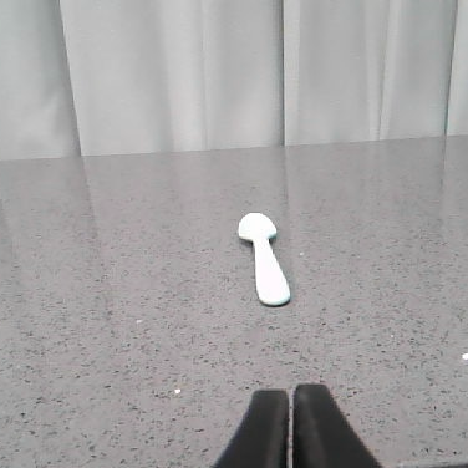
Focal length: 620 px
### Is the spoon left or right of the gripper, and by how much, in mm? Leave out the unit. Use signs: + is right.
-18

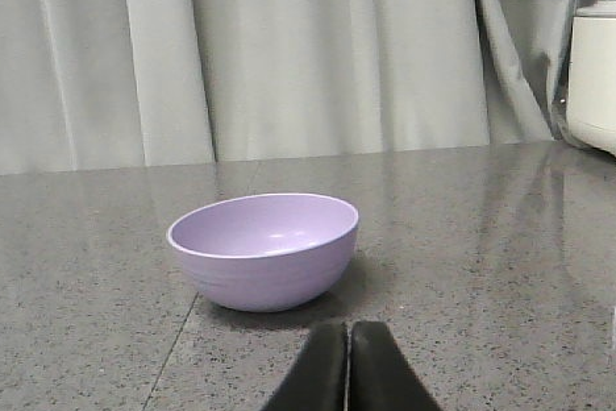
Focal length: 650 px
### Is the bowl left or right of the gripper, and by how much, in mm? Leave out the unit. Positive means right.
-39

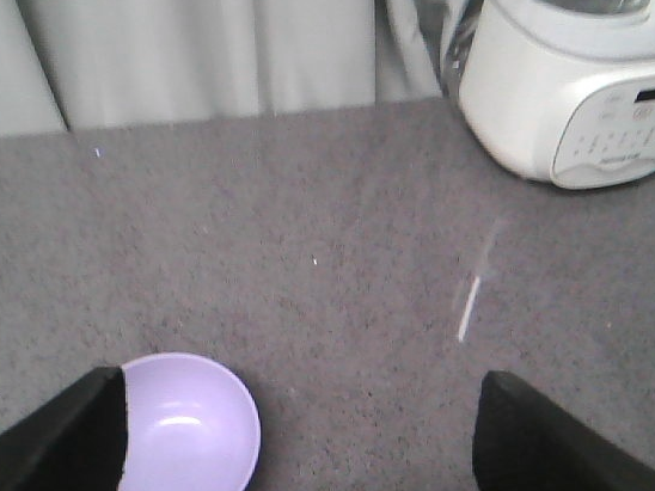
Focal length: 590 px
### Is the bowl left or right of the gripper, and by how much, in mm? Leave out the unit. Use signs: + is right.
-85

